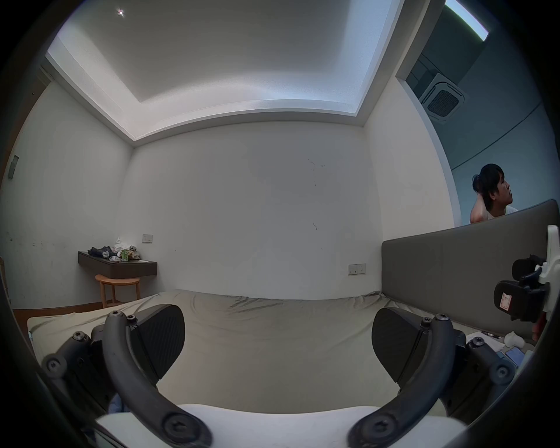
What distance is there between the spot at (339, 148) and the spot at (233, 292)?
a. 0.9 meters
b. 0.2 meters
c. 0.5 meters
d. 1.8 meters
d. 1.8 meters
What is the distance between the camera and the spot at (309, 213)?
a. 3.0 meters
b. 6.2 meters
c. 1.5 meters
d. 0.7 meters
c. 1.5 meters
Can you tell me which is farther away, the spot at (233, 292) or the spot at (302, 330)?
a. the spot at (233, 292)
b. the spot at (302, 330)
a. the spot at (233, 292)
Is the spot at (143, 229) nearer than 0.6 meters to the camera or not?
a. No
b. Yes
a. No
